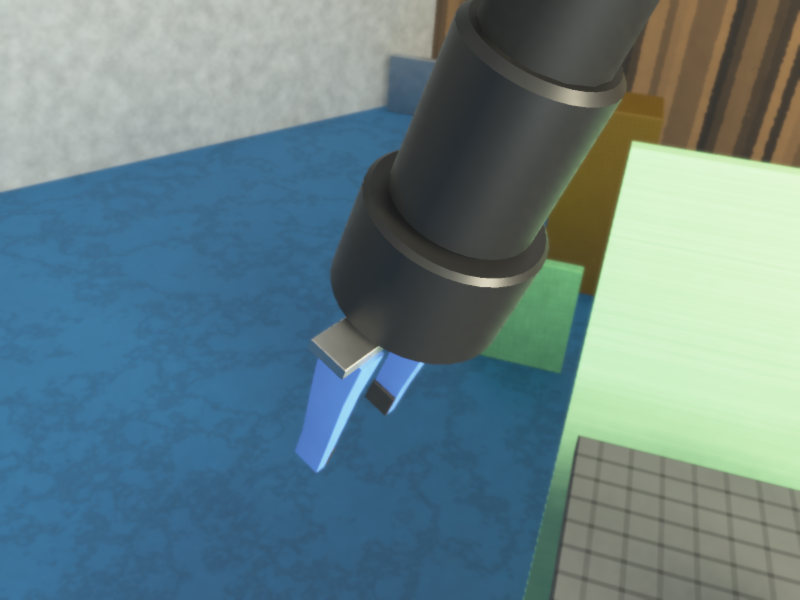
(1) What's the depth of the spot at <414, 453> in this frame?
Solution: 1.67m.
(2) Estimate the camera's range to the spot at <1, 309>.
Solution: 2.03m.
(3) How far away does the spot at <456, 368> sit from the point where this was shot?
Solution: 1.95m.
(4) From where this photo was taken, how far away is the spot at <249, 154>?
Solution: 3.07m.
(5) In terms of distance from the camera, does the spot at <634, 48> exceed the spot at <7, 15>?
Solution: Yep.
